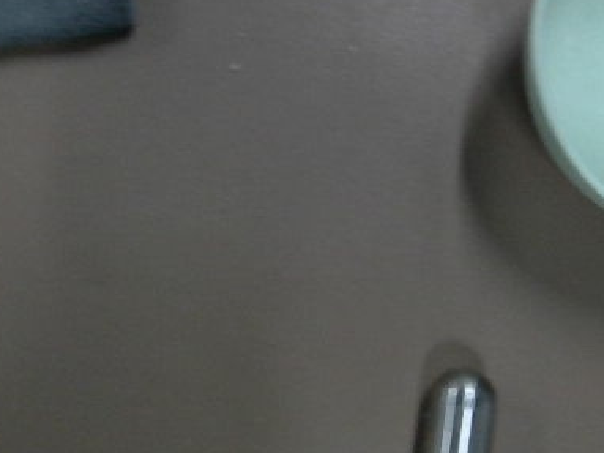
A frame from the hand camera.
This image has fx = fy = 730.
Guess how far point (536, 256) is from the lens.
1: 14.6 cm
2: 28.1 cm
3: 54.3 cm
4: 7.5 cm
2: 28.1 cm

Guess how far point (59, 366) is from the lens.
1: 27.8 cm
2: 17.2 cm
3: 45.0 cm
1: 27.8 cm

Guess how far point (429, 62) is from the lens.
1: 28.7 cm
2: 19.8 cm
1: 28.7 cm

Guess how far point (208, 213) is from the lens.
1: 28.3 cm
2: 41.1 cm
1: 28.3 cm

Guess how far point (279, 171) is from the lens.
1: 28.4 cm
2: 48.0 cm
1: 28.4 cm

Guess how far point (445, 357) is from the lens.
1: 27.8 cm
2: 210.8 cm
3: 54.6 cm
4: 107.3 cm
1: 27.8 cm

